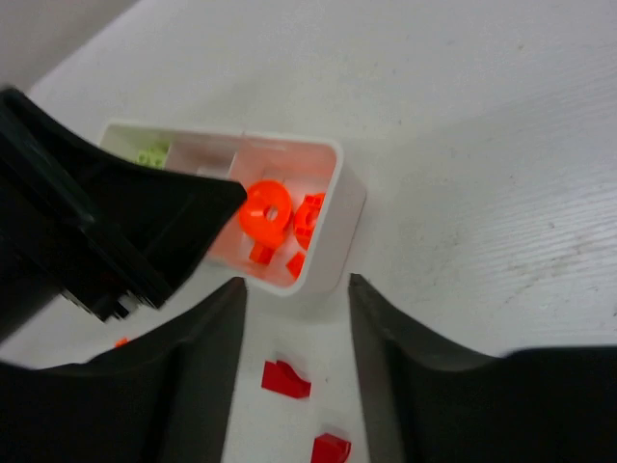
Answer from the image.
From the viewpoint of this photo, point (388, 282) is 25cm away.
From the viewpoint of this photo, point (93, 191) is 15cm away.
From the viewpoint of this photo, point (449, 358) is 7cm away.
